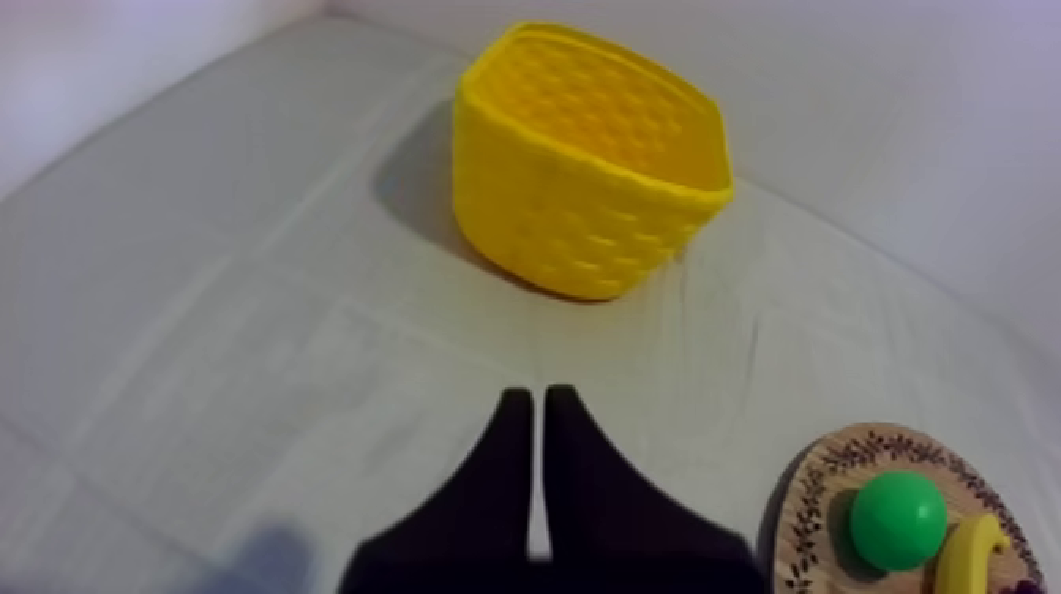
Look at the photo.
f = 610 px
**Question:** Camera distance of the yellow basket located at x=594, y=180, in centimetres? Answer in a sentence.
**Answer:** The distance from the camera to the yellow basket located at x=594, y=180 is 35.6 cm.

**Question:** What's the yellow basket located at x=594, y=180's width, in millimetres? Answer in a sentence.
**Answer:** The yellow basket located at x=594, y=180 is approximately 176 mm in width.

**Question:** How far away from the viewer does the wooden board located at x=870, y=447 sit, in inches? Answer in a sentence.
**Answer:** Looking through the camera, the wooden board located at x=870, y=447 is about 16.2 in away.

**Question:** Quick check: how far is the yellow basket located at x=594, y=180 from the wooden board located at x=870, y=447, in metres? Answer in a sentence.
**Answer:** The 3D distance between the yellow basket located at x=594, y=180 and the wooden board located at x=870, y=447 comes to 0.298 m.

